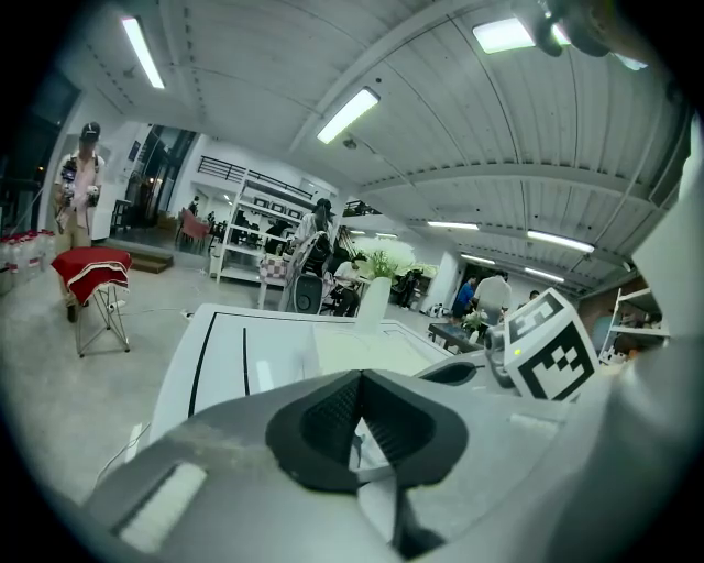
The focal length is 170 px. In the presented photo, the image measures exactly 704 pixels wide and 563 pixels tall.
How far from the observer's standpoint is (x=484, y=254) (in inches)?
161.02

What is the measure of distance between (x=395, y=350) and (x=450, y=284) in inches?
196.88

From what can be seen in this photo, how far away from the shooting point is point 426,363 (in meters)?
0.301

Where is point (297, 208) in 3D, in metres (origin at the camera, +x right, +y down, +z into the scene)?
(-1.101, -1.453, 2.921)

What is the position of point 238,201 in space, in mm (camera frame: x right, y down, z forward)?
(-1926, -1358, 2233)

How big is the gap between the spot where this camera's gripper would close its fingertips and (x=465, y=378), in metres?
0.114

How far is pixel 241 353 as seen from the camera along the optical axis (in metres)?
0.257

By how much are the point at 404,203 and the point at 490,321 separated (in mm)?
3228

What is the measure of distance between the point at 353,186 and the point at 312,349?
4083mm

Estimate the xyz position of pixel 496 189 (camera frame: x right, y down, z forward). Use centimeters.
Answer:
(222.1, -148.1, 190.9)

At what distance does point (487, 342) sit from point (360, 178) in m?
3.975

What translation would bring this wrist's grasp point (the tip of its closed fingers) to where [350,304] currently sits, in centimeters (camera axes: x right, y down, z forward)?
(-7.7, 25.5, 238.2)

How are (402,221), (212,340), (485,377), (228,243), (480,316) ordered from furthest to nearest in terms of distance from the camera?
(402,221) → (228,243) → (480,316) → (212,340) → (485,377)

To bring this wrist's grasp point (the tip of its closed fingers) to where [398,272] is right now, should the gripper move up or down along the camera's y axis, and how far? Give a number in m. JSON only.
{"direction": "up", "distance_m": 0.087}

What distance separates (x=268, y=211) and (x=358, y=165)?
1.886 m

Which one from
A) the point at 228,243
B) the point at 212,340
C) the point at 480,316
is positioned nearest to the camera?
the point at 212,340

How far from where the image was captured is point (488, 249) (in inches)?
158.27

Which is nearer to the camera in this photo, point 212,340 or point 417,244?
point 212,340

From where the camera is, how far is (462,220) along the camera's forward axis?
3492mm

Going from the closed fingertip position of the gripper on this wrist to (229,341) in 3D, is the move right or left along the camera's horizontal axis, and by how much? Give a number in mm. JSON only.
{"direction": "left", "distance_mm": 255}

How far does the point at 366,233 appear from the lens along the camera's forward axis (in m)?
4.932

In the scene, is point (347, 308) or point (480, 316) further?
point (347, 308)

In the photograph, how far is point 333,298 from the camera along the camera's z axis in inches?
105.84

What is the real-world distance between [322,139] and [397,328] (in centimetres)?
247.2

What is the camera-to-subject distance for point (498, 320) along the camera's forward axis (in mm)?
1671

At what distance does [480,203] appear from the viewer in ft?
8.263

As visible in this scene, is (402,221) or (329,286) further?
(402,221)
